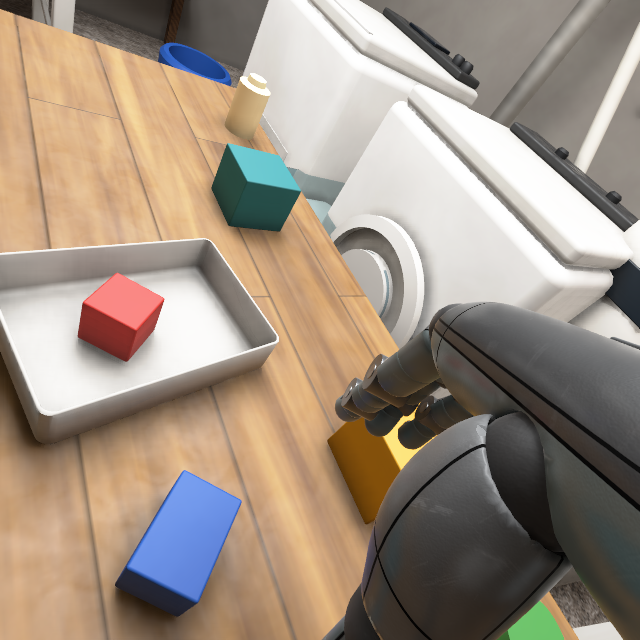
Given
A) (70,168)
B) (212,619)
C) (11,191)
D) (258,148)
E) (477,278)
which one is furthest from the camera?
(477,278)

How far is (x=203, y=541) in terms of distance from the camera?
0.913ft

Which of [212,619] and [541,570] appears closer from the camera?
[541,570]

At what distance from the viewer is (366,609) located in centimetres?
9.6

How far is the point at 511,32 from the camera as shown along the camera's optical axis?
82.47 inches

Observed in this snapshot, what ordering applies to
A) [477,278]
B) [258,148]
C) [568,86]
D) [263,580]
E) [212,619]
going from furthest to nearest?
1. [568,86]
2. [477,278]
3. [258,148]
4. [263,580]
5. [212,619]

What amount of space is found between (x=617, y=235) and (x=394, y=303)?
2.133ft

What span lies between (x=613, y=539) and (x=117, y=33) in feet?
11.811

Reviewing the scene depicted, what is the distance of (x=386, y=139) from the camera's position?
1.295 metres

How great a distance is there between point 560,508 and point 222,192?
615 mm

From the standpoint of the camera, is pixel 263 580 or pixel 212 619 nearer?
pixel 212 619

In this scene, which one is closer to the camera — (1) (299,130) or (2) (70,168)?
(2) (70,168)

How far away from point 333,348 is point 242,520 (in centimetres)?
24.8

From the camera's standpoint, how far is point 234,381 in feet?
1.424

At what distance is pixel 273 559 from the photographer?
13.38 inches

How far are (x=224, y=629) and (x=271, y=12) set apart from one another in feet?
7.043

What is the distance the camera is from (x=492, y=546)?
7.6 centimetres

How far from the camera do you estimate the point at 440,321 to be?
135 mm

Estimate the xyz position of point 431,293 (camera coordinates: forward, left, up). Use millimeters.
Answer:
(1185, -321, 76)

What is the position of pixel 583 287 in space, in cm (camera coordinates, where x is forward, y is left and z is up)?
(100.8, -64.4, 7.9)

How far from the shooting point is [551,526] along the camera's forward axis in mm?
73

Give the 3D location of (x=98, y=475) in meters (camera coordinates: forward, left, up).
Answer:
(0.319, 0.171, -0.120)

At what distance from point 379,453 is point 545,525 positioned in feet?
1.042
